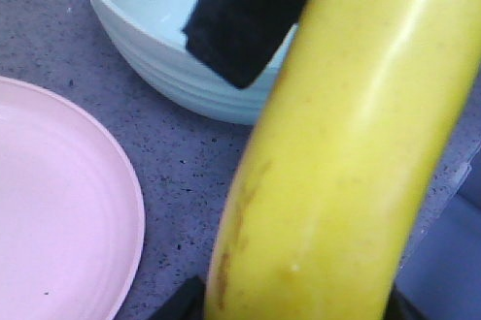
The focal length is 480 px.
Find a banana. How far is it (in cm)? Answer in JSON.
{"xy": [353, 128], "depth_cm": 8.6}
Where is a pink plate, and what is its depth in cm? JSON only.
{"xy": [66, 218], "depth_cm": 26.6}
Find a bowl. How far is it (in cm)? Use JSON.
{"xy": [189, 80], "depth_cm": 23.8}
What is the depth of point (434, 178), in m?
0.34
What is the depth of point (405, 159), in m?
0.09
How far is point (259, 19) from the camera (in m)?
0.10
